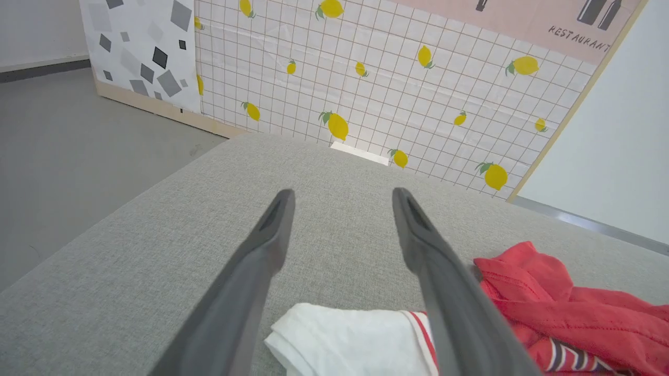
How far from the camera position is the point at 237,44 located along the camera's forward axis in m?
0.907

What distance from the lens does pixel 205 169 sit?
337 millimetres

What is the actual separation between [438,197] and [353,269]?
21.0 cm

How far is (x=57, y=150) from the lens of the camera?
858mm

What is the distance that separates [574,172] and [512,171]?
1.236 ft

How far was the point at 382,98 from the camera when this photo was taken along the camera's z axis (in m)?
0.882

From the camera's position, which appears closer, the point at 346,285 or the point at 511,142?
the point at 346,285

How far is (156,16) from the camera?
3.008 feet

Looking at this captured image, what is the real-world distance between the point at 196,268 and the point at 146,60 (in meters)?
1.168

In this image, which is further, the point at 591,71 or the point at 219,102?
the point at 219,102

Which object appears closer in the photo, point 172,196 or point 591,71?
point 172,196

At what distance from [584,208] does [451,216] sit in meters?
1.198

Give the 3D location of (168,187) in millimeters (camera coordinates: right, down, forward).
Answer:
(-188, 10, 294)

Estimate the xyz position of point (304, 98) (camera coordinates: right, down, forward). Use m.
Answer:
(-0.102, -0.295, 0.948)

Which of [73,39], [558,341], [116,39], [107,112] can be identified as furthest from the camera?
[73,39]

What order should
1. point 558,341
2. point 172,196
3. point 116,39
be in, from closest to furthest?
point 558,341
point 172,196
point 116,39

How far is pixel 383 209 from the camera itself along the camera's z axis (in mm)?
327

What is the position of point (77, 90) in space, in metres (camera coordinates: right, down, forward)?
(-1.262, -0.435, 1.220)

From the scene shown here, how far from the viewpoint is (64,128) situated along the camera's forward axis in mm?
963

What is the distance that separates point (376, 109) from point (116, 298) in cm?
85.4

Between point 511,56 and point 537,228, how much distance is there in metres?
0.600

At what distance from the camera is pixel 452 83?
80.4cm

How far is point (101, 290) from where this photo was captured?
18.8 cm
